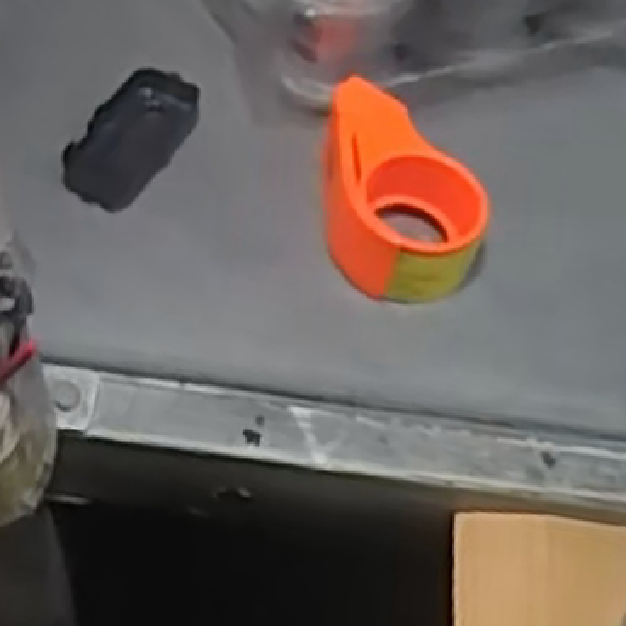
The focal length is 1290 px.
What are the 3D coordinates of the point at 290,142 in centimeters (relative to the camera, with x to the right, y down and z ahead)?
(-1.6, -11.4, 85.6)

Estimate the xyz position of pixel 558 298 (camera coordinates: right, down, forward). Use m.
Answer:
(0.155, -0.010, 0.832)

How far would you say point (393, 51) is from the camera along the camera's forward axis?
0.865m

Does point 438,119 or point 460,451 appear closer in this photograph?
point 460,451

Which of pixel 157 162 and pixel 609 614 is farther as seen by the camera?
pixel 157 162

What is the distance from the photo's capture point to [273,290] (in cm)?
80.9

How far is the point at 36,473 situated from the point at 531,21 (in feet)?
1.556

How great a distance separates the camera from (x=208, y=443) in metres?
0.731

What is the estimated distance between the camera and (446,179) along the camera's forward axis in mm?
800

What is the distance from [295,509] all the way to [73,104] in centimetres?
31.0

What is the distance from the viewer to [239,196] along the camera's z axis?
0.843 metres

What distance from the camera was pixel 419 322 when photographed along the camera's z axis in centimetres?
80.8

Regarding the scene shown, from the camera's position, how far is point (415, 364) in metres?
0.792

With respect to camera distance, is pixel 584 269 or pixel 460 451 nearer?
pixel 460 451

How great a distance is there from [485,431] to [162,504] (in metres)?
0.199

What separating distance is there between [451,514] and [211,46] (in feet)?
1.242

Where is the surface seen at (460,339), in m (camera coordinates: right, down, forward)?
(0.090, 0.016, 0.807)

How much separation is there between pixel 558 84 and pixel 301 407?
0.341 metres

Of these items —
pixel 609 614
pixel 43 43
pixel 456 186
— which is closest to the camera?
pixel 609 614

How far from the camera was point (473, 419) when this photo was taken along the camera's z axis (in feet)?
2.536

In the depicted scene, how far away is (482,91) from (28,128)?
0.319m

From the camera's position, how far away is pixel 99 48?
35.44 inches

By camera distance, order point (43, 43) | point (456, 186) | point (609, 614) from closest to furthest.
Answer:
point (609, 614) < point (456, 186) < point (43, 43)
